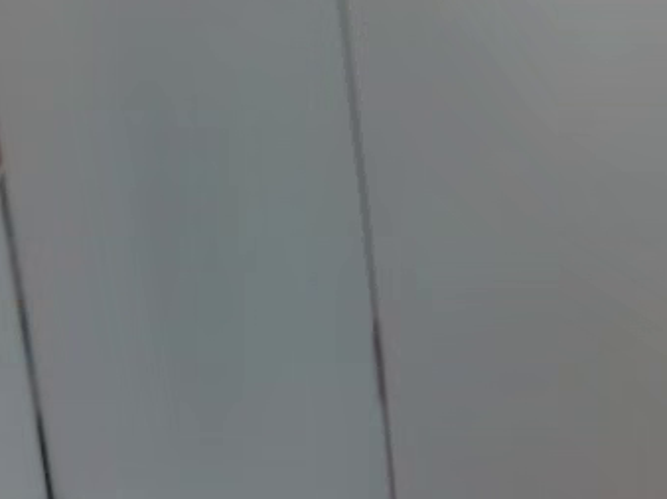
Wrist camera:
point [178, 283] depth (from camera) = 80.5 cm
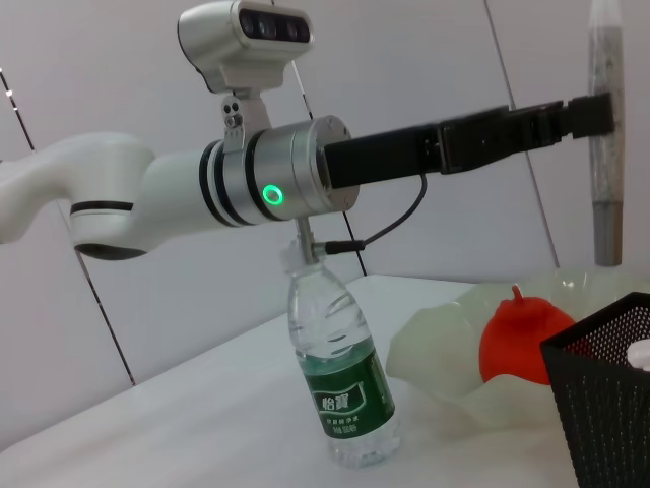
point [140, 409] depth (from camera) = 76.8 cm
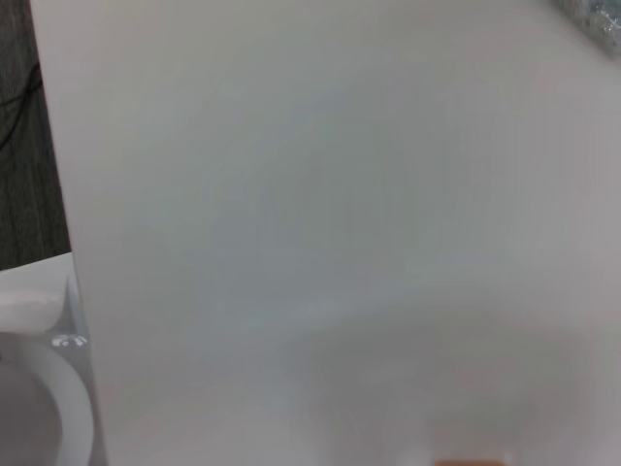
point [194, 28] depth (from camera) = 22.5 cm
